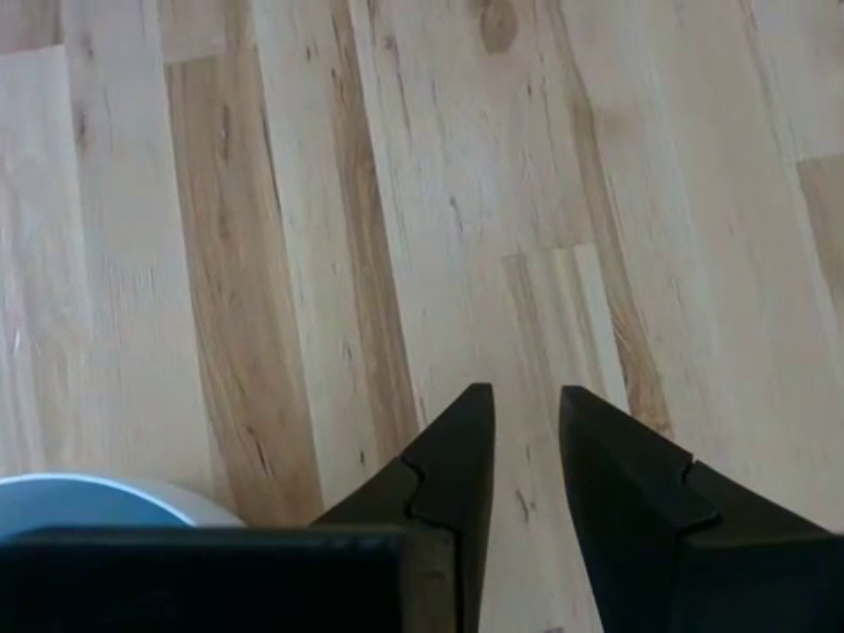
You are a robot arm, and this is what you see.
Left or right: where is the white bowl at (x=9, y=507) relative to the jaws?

left

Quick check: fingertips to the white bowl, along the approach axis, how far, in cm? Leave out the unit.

5.7

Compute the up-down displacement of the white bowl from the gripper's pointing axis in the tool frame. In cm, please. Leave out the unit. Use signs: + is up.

-6.5

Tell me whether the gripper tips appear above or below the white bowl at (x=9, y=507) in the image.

above

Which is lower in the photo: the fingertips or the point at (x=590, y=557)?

the point at (x=590, y=557)

